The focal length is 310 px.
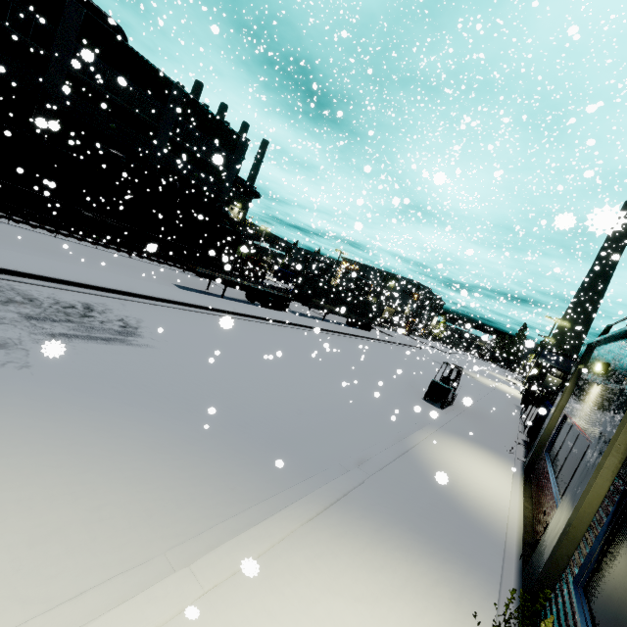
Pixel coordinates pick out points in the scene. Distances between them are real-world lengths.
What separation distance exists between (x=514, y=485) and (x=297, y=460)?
24.9 feet

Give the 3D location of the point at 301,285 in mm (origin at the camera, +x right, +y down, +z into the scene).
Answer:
(-1204, -2746, 30828)

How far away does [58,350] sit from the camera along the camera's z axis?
9.96ft

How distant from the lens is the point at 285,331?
19.4 m

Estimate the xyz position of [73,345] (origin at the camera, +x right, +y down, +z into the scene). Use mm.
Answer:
(-5704, 758, 7465)

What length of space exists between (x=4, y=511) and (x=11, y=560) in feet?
2.05

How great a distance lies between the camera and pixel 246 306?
2106cm

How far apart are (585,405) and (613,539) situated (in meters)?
5.47

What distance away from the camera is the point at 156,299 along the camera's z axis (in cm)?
1388

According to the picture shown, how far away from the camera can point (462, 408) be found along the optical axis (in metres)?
16.8

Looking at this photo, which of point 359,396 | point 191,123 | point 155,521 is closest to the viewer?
point 155,521

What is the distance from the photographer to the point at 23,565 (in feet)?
9.86

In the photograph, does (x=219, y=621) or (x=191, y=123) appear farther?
(x=191, y=123)

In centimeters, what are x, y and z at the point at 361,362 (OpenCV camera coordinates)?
(299, 306, 1936)

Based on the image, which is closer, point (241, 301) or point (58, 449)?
point (58, 449)

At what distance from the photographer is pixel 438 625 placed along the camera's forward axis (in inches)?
151

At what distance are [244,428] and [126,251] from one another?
2059 cm

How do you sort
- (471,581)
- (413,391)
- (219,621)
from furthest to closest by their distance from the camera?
(413,391)
(471,581)
(219,621)

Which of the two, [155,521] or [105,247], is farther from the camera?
[105,247]

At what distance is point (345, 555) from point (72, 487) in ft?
12.1

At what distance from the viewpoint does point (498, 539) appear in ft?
20.2

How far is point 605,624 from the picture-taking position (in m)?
3.38

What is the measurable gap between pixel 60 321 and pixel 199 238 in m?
26.7
